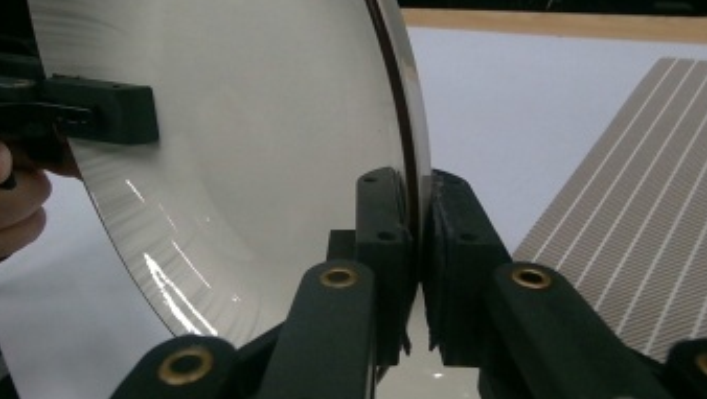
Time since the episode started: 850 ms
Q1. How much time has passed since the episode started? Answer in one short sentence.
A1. 850 ms have passed since the episode started.

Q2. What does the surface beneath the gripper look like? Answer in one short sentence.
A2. It is a plain, pale surface with a striped mat lying on it.

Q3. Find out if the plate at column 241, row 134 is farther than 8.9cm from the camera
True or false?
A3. True

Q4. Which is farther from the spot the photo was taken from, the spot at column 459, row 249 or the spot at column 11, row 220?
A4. spot at column 11, row 220

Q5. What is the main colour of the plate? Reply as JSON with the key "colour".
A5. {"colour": "white"}

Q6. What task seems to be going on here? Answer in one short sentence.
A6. A plate is being held up by its rim with grippers, perhaps to be moved or passed over.

